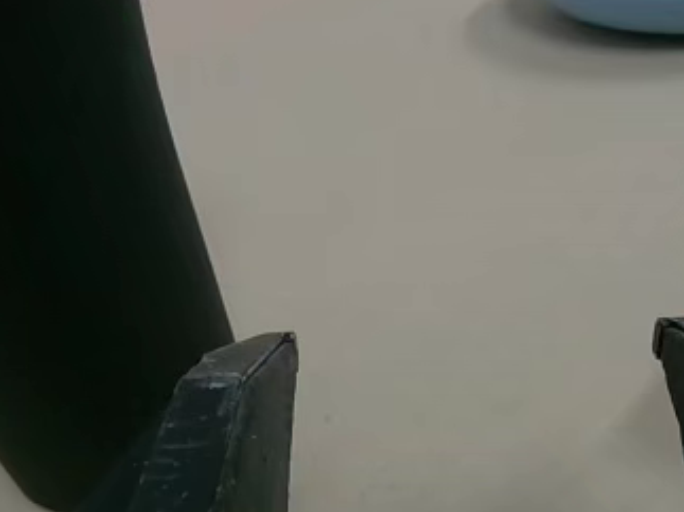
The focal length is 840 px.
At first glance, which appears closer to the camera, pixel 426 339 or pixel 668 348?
pixel 668 348

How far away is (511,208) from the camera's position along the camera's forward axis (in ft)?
0.811

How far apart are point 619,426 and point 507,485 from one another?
2.7 centimetres

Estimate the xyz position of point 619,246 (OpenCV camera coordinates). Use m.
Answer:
(0.074, -0.002, 0.219)

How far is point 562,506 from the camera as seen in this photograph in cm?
15.5

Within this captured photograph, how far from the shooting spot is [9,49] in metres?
0.138

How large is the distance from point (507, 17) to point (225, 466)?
0.369 metres

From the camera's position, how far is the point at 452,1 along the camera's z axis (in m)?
0.441

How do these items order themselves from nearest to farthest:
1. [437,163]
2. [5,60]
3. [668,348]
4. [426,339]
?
[668,348]
[5,60]
[426,339]
[437,163]

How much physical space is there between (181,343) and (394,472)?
5.5cm

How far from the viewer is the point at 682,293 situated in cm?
19.8

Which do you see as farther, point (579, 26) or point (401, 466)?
point (579, 26)

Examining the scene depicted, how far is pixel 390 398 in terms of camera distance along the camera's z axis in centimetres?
19.3

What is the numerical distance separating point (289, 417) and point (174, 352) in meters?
0.090

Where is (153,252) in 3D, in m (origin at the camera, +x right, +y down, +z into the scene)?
(-0.039, -0.001, 0.176)

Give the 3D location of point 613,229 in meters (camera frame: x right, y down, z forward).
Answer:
(0.075, -0.007, 0.227)

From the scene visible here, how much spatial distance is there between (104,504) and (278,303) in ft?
0.557

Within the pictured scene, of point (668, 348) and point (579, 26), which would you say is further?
point (579, 26)

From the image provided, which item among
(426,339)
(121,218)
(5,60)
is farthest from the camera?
(426,339)

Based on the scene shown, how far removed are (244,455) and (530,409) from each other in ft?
0.390

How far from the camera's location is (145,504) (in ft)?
0.216

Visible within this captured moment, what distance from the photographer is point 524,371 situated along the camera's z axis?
0.622 ft

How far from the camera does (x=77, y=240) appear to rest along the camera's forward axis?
162mm
